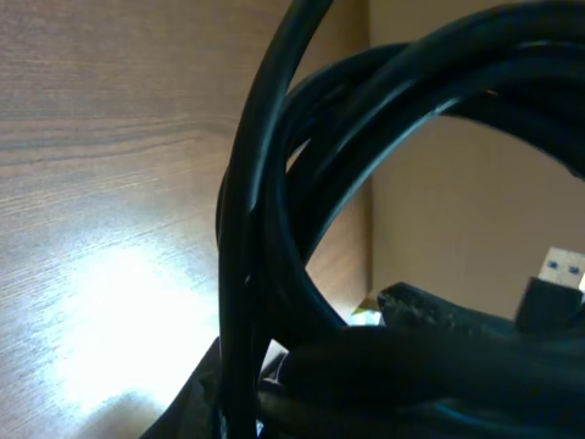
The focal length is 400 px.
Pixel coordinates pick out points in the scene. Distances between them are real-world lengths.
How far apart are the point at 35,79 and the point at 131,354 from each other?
232mm

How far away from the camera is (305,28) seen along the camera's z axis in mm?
74

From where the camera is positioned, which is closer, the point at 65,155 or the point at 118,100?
the point at 65,155

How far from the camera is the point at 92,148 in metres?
0.294

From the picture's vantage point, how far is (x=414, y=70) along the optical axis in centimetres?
7.6

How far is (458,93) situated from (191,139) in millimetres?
332

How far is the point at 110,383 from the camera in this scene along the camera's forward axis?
0.328 m

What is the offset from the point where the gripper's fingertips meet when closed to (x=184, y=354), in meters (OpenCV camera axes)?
(-0.106, 0.104, 0.305)

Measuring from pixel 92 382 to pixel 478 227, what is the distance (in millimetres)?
678

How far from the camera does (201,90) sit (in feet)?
1.261

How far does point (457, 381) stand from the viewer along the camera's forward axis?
0.065 meters

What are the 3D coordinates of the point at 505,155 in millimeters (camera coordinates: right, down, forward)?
(363, -109, 690)

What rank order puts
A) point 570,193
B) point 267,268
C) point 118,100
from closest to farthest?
point 267,268 → point 118,100 → point 570,193

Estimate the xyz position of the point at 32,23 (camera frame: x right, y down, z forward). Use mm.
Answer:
(-172, -130, 252)

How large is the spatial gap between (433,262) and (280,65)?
795mm

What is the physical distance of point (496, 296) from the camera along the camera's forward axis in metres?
0.770

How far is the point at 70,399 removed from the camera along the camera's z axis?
298 mm

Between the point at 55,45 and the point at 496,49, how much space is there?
29.0 cm

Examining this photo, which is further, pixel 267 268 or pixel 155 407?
pixel 155 407

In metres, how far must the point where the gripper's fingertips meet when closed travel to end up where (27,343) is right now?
0.255

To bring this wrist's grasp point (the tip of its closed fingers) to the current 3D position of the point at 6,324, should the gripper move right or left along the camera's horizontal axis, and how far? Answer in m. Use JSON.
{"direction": "left", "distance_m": 0.186}

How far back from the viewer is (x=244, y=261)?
2.94 inches

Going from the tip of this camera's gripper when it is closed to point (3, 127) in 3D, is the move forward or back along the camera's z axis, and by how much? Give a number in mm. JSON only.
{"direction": "forward", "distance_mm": 147}

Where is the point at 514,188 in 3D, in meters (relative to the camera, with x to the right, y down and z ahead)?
(0.384, -0.054, 0.699)

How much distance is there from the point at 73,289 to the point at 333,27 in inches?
20.36

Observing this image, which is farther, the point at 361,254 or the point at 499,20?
the point at 361,254

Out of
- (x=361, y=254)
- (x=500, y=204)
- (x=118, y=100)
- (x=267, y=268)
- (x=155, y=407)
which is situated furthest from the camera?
(x=361, y=254)
